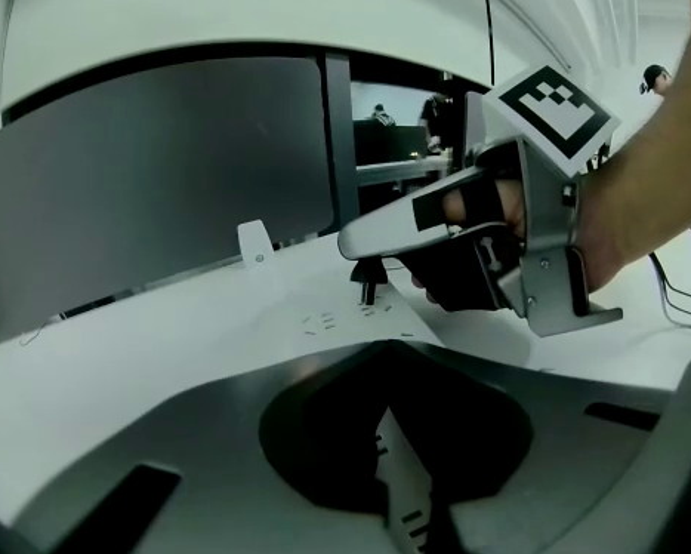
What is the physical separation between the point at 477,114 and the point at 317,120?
0.382 m

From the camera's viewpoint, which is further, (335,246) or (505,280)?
(335,246)

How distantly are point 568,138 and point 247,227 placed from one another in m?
0.317

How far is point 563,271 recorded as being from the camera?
9.5cm

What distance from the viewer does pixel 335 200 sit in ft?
2.128

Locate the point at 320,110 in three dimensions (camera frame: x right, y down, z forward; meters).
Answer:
(-0.040, -0.213, 0.243)

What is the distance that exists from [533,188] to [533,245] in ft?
0.105

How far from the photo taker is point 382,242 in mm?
136

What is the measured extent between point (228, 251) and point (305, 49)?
557 millimetres

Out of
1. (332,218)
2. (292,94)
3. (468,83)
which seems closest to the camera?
(292,94)

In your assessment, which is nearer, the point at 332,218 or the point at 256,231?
the point at 256,231

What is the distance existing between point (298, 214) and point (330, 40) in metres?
0.517

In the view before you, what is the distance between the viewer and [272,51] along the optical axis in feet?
1.272

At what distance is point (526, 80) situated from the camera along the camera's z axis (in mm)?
70

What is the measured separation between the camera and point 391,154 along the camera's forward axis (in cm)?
66.0

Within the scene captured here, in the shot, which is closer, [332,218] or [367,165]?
[332,218]

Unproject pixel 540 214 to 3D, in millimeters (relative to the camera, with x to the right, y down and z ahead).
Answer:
(103, -30, 88)

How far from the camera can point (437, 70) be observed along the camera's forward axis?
0.548 m

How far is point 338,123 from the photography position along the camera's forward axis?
0.535 m

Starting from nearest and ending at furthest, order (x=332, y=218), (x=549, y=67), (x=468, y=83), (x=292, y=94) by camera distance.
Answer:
(x=549, y=67) < (x=292, y=94) < (x=332, y=218) < (x=468, y=83)

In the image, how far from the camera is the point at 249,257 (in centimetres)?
28.7

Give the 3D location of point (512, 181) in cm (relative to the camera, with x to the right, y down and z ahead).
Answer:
(9.3, -5.1, 9.5)

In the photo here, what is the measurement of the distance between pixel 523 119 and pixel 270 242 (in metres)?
0.296
